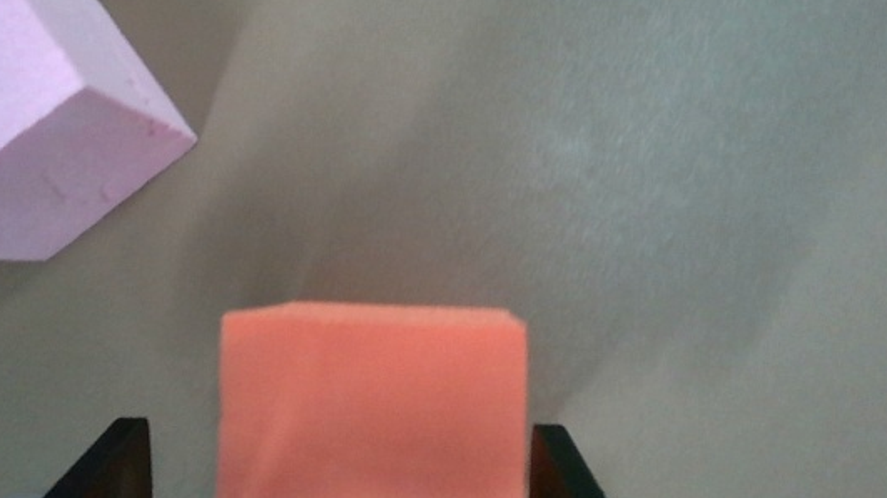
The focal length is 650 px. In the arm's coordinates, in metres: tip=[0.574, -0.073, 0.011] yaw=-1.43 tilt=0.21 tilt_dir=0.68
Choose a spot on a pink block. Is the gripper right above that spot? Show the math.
Pink block: at (7, 117)
Where the gripper would land: (342, 457)
Offset right in the picture ~ -0.062 m
Offset up in the picture ~ 0.080 m
Picture right, in the arm's axes = (cos(yaw), sin(yaw)) = (cos(-1.43), sin(-1.43)) = (0.140, -0.990)
Picture up, in the arm's axes = (-sin(yaw), cos(yaw)) = (0.990, 0.140)
Move = offset right * picture right + offset up * picture up = -0.062 * (0.140, -0.990) + 0.080 * (0.990, 0.140) = (0.071, 0.073) m
Target = tip + move = (0.574, -0.073) + (0.071, 0.073) = (0.645, 0.000) m
Length of the move = sqrt(0.071**2 + 0.073**2) = 0.102 m
Lined up (within 0.02 m)? 0.102 >= 0.02, so no
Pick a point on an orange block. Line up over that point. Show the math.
Orange block: at (371, 440)
Where the gripper would land: (342, 457)
Offset right in the picture ~ 0.013 m
Offset up in the picture ~ 0.012 m
Picture right, in the arm's axes = (cos(yaw), sin(yaw)) = (cos(-1.43), sin(-1.43)) = (0.140, -0.990)
Picture up, in the arm's axes = (-sin(yaw), cos(yaw)) = (0.990, 0.140)
Move = offset right * picture right + offset up * picture up = 0.013 * (0.140, -0.990) + 0.012 * (0.990, 0.140) = (0.014, -0.011) m
Target = tip + move = (0.574, -0.073) + (0.014, -0.011) = (0.588, -0.084) m
Length of the move = sqrt(0.014**2 + (-0.011)**2) = 0.018 m
Lined up to begin with (within 0.02 m)? 0.018 < 0.02, so yes
